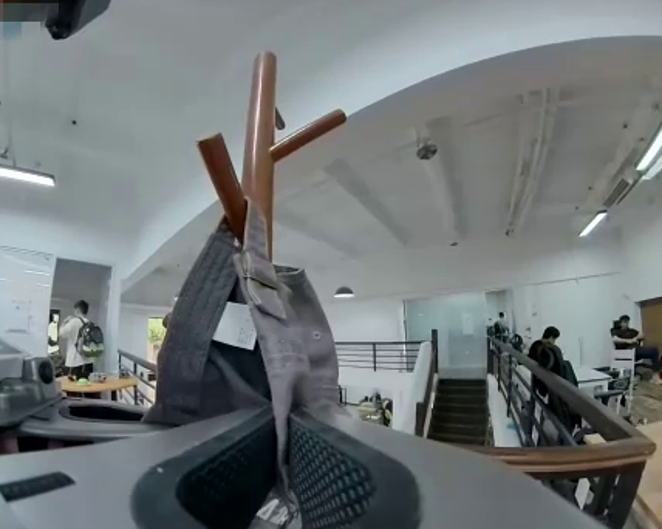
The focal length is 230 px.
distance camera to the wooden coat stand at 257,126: 0.23 meters
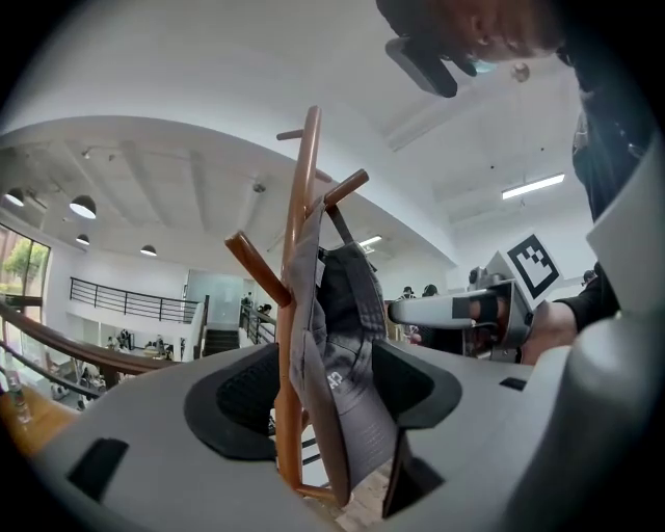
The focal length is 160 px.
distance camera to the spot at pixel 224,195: 3.01 meters
